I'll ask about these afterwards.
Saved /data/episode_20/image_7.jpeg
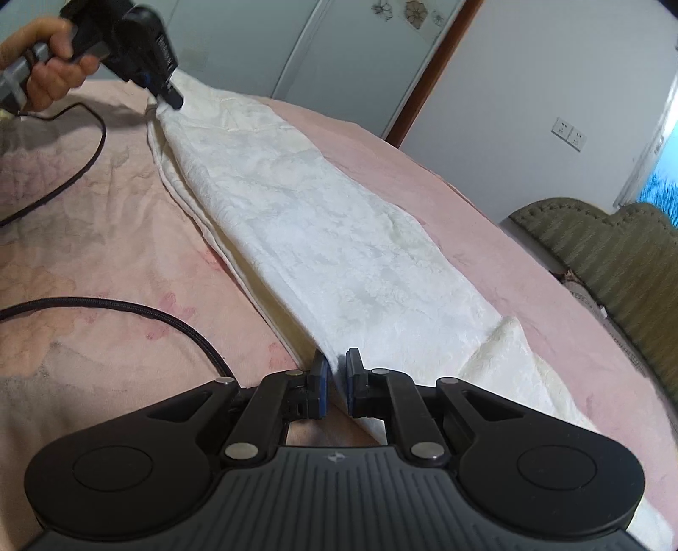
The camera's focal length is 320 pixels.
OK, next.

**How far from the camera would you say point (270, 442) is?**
62 mm.

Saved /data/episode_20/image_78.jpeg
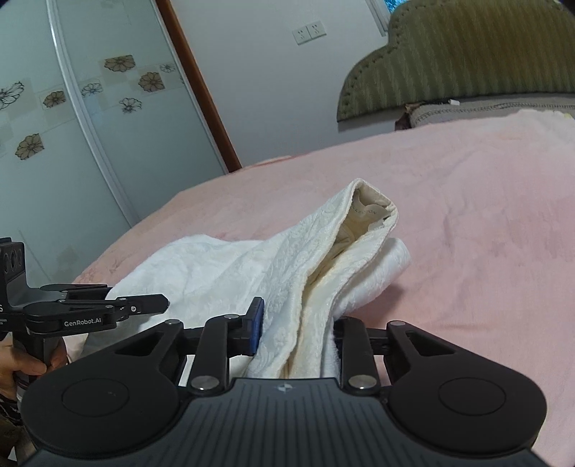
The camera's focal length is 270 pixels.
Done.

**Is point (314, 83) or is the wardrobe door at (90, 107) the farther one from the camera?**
Point (314, 83).

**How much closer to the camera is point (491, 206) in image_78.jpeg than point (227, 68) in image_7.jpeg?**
590 mm.

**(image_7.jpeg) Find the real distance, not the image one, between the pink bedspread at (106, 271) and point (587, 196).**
1757 mm.

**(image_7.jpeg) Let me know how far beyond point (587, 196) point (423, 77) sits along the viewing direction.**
354 mm.

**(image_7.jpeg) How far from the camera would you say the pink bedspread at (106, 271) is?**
146 mm.

